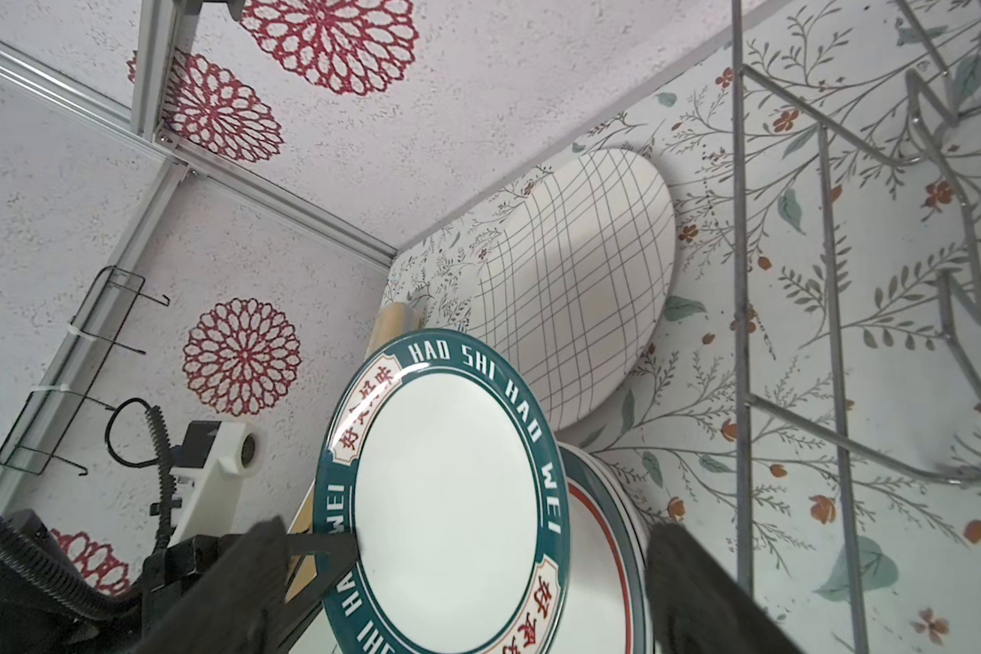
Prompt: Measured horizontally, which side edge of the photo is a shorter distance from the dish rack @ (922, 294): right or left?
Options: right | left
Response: right

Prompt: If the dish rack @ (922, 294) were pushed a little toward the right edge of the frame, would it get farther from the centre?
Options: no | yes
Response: yes

